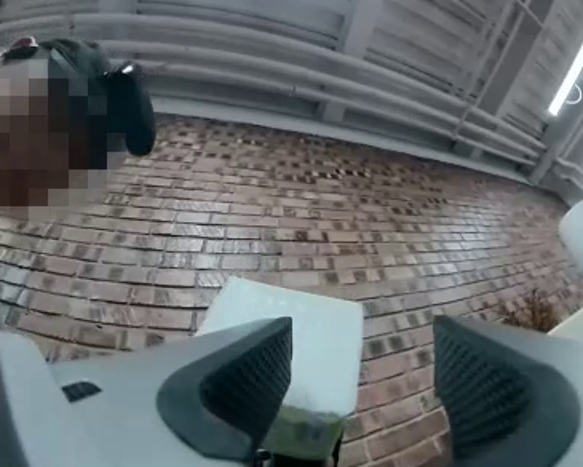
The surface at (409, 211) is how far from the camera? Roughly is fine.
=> The depth is 42 inches.
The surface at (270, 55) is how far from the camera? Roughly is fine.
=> The depth is 50 inches.
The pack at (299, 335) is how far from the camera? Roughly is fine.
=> The depth is 5 inches.
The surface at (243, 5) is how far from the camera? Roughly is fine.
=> The depth is 47 inches.
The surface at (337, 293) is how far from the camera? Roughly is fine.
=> The depth is 28 inches.
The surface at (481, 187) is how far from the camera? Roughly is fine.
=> The depth is 58 inches.
